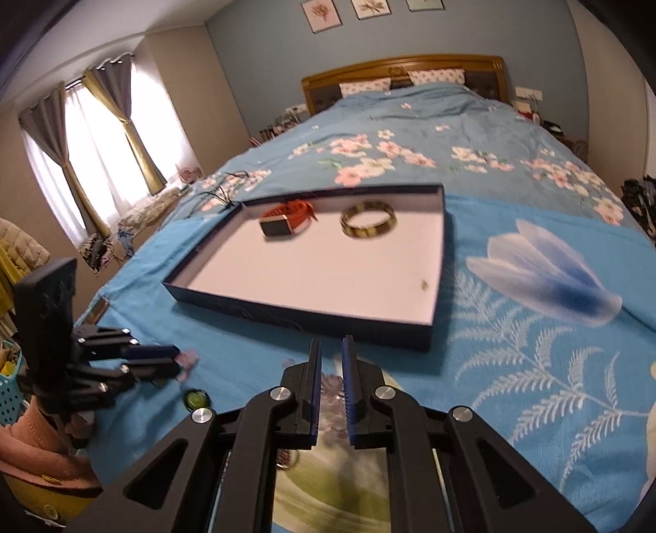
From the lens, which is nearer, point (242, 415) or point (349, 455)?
point (242, 415)

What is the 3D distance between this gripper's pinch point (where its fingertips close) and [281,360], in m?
0.067

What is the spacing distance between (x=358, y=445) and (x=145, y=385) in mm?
239

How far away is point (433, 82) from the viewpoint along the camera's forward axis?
1.269 m

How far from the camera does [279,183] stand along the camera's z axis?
60.1cm

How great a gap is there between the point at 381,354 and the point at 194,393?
0.148 meters

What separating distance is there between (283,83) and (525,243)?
2.735 metres

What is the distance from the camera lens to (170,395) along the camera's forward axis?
0.585ft

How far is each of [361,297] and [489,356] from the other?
109 mm

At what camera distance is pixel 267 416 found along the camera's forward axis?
66 mm

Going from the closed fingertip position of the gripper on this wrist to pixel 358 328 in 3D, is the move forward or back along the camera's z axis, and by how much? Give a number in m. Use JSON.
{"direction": "forward", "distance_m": 0.030}

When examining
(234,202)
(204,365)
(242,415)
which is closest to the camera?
(242,415)

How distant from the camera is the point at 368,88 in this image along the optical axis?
1536 mm

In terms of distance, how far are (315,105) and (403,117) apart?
136.2 cm

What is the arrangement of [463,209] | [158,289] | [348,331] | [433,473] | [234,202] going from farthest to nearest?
[234,202] → [158,289] → [463,209] → [348,331] → [433,473]

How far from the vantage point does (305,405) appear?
0.075 meters

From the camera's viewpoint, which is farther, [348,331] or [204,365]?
[204,365]

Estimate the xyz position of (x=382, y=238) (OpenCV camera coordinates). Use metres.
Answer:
(0.054, -0.046, 0.249)

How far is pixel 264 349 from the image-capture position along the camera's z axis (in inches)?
7.55

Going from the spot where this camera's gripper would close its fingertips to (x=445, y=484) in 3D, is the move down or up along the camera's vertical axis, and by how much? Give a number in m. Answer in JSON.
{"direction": "down", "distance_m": 0.023}

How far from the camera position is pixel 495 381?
122mm

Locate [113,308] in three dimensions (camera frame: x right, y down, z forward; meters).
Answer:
(-0.388, 0.044, 0.328)

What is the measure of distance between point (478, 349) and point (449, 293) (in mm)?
53

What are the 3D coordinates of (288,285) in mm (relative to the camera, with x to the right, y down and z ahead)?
(-39, 2, 238)

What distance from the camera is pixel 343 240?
0.865ft

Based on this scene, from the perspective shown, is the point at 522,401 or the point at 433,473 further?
the point at 522,401

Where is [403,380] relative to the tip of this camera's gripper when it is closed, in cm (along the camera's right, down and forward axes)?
(4.5, 2.4, 1.5)
